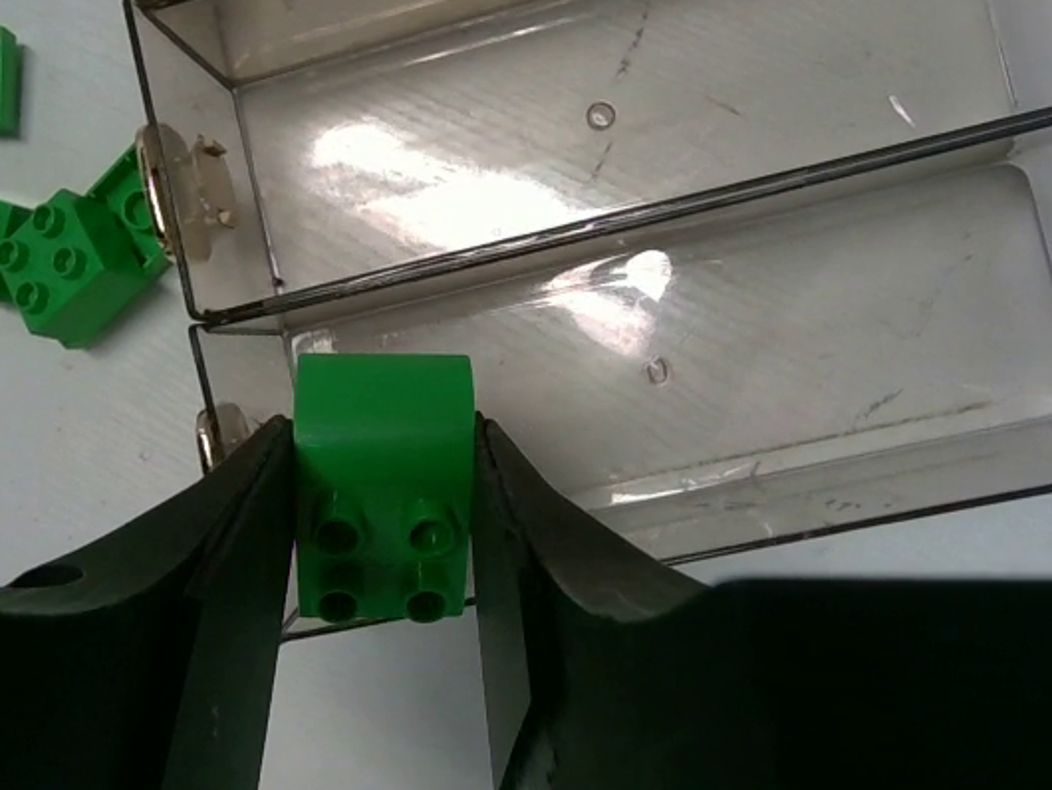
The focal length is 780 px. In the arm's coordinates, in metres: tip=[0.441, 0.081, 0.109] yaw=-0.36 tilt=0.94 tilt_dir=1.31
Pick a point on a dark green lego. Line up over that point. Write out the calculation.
Dark green lego: pixel (386, 423)
Spot straight below the gripper: (386, 437)
Error right in the picture ≈ 0.003 m
Error up in the picture ≈ 0.003 m
Picture right, in the arm's axes = (cos(yaw), sin(yaw)) = (cos(-0.36), sin(-0.36)) = (0.936, -0.352)
Picture up, in the arm's axes = (-sin(yaw), cos(yaw)) = (0.352, 0.936)
Move = error right * picture right + error up * picture up = 0.003 * (0.936, -0.352) + 0.003 * (0.352, 0.936) = (0.004, 0.002) m
New position = tip + move = (0.441, 0.081) + (0.004, 0.002) = (0.445, 0.083) m
Distance to move = sqrt(0.004^2 + 0.002^2) = 0.004 m
Already lined up (within 0.02 m)? 0.004 < 0.02, so yes
